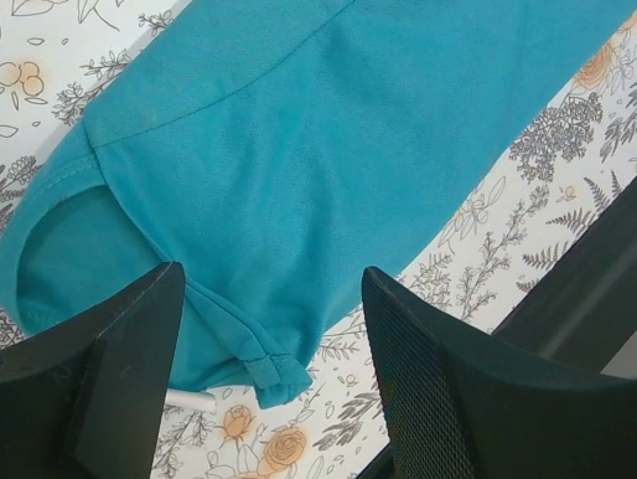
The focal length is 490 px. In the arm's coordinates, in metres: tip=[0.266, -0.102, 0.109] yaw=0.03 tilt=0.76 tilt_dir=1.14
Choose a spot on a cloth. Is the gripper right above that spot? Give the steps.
Cloth: at (295, 138)
Going straight down, the gripper lands at: (205, 225)
Gap right in the picture ≈ 0.043 m
Gap up in the picture ≈ 0.037 m
Picture right, in the arm's axes = (cos(yaw), sin(yaw)) = (cos(0.03), sin(0.03)) = (1.000, 0.030)
Picture up, in the arm's axes = (-sin(yaw), cos(yaw)) = (-0.030, 1.000)
Move = gap right * picture right + gap up * picture up = 0.043 * (1.000, 0.030) + 0.037 * (-0.030, 1.000) = (0.042, 0.038) m
Target = tip + move = (0.266, -0.102) + (0.042, 0.038) = (0.308, -0.064) m
Distance to move = sqrt(0.042^2 + 0.038^2) = 0.057 m
Lined up (within 0.02 m)? 0.057 >= 0.02, so no
